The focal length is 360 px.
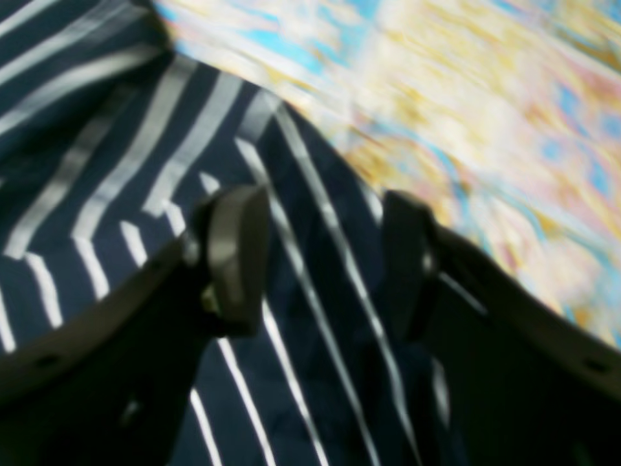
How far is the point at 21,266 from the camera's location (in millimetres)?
194

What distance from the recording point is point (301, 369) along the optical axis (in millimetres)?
191

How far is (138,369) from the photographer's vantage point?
6.5cm

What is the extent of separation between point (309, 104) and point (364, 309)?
121 mm

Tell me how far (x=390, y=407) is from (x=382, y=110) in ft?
0.548

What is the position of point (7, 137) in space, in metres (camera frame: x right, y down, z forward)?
(-0.158, -0.050, 0.187)

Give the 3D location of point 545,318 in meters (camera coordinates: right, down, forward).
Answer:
(0.043, 0.016, 0.064)

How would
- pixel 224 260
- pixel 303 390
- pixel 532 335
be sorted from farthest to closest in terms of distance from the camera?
pixel 303 390, pixel 224 260, pixel 532 335

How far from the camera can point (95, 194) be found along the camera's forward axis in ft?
0.650

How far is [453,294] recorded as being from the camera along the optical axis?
80 mm

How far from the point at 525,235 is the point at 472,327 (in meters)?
0.159

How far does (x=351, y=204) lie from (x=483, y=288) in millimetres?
131

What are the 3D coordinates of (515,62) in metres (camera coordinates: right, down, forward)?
(0.125, -0.104, 0.212)

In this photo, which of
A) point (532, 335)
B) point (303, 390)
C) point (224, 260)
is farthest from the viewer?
point (303, 390)

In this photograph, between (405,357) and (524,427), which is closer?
(524,427)

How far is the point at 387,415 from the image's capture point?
0.624ft

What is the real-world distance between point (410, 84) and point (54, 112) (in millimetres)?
198

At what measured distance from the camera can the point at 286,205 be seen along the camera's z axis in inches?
7.87

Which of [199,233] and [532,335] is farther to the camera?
[199,233]

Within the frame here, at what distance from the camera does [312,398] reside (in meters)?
0.190

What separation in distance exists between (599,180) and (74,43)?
1.015ft

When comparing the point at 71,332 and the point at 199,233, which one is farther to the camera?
the point at 199,233

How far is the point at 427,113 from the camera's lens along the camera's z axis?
0.207m
